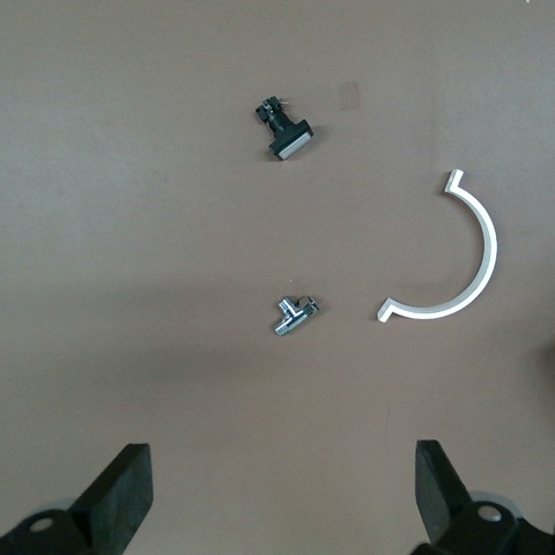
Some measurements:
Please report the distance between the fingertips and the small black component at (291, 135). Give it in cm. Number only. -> 39.9
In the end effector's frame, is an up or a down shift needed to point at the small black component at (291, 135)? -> up
